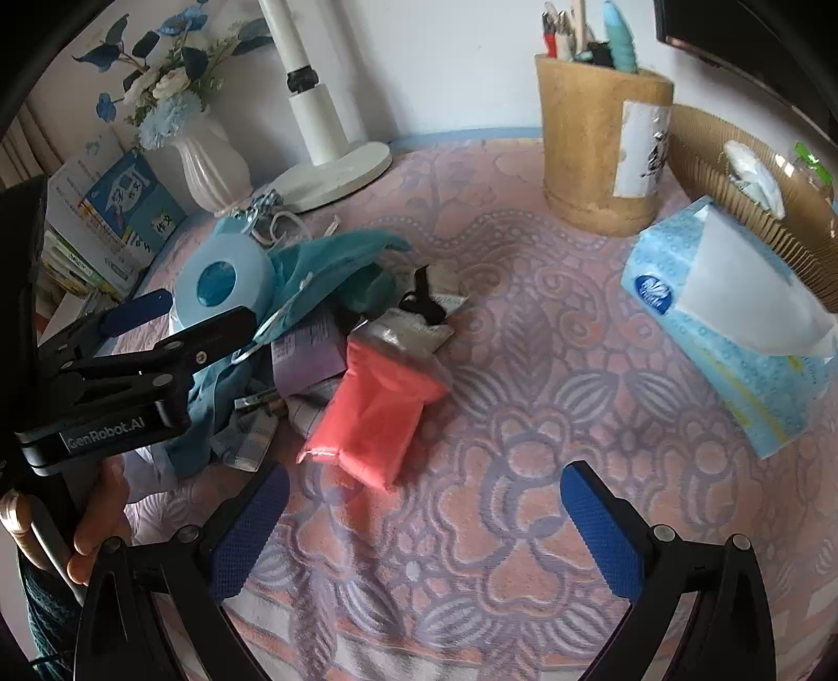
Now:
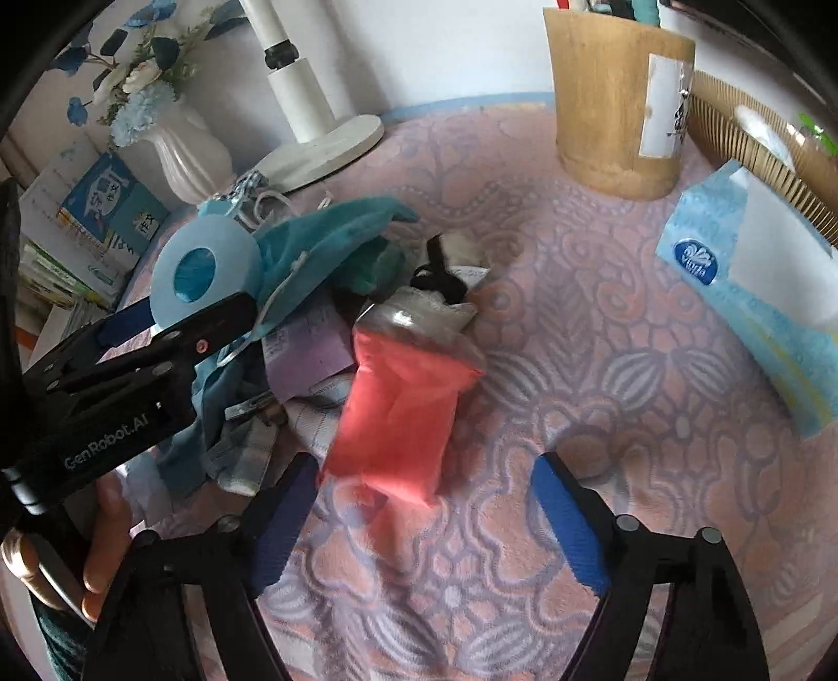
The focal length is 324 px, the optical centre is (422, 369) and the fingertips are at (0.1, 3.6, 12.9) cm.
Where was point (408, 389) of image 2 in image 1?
[383, 396]
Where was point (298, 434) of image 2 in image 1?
[295, 425]
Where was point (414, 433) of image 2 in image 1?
[383, 432]
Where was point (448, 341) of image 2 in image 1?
[422, 358]
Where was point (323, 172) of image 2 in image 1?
[334, 196]
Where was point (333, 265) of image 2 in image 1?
[333, 287]
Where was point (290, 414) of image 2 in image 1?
[290, 407]
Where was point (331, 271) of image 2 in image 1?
[331, 291]
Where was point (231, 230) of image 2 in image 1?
[249, 246]
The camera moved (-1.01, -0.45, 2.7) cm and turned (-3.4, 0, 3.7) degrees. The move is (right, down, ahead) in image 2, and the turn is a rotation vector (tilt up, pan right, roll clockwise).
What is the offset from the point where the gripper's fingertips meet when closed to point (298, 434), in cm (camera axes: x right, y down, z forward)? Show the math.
Match in image 1: (295, 425)
Lens distortion: small
With the camera's turn undone = (295, 425) rotated by (3.4, 0, -3.7) degrees = (299, 413)
Disparity in y = 413 − 434 = -21 px
Pixels from centre = 413 − 369 = 44 px
Depth = (focal length × move down − pixels from centre × move ahead) ÷ disparity = (324 × (-0.45) − 44 × 2.7) ÷ (-21) = (-145.8 − 118.8) ÷ (-21) = -264.6 ÷ (-21) = 12.6 cm
Right of the camera ≈ -5.2 cm
Down from the camera ≈ 2.7 cm
From the fingertips = (right, down, depth) − fingertips = (-5.2, 2.7, 12.6) − (0.1, 3.6, 12.9) = (-5.3, -0.9, -0.3) cm
Would closing now pinch that exact spot? no
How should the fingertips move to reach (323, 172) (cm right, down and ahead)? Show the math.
Match in image 1: (334, 196)
Lens distortion: too large to triangulate
Estimated depth ≈ 23.0 cm
Right of the camera ≈ -8.5 cm
Down from the camera ≈ -16.9 cm
From the fingertips = (right, down, depth) − fingertips = (-8.5, -16.9, 23.0) − (0.1, 3.6, 12.9) = (-8.6, -20.5, 10.1) cm
Would closing now pinch that exact spot? no
